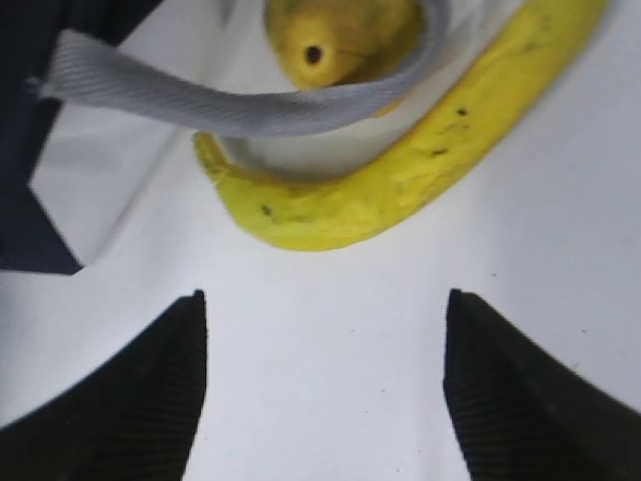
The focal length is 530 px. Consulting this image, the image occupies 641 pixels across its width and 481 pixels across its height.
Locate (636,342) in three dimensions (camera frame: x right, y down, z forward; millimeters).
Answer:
(148, 48, 254)

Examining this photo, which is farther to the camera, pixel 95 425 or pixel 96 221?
pixel 96 221

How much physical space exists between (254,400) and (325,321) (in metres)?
0.071

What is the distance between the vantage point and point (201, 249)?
33.0cm

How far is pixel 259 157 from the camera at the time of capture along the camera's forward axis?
1.015ft

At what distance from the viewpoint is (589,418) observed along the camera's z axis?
0.073 meters

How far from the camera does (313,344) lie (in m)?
0.316

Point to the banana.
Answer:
[412, 161]

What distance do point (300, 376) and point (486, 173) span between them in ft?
0.519

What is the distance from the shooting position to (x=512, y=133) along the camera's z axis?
262 millimetres

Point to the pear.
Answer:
(341, 24)

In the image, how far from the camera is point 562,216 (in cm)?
25.9

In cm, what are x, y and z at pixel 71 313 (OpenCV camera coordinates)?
(-17.1, 5.0, 37.5)

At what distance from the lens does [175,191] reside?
33.0cm

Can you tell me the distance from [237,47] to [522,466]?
27.6 centimetres

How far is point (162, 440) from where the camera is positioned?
9.4cm

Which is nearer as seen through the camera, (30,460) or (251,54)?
(30,460)

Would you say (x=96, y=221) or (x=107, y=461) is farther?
(x=96, y=221)

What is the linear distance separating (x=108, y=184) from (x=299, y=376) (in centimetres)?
17.2
